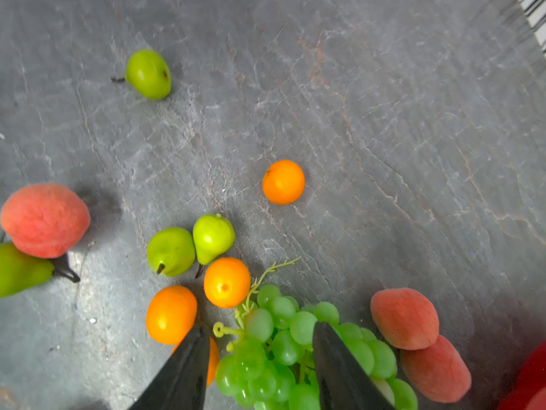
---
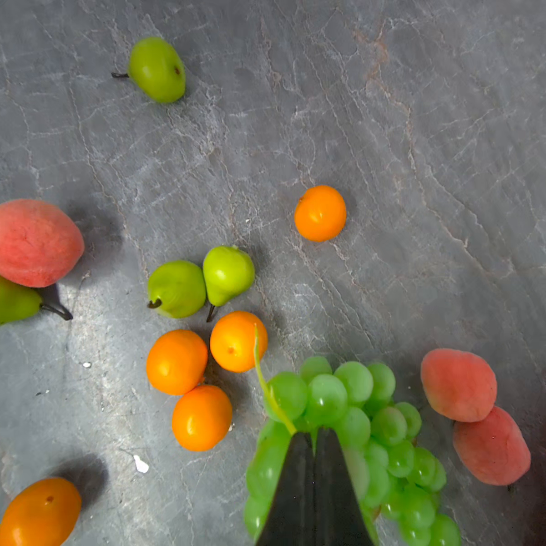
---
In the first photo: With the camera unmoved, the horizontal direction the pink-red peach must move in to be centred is left.
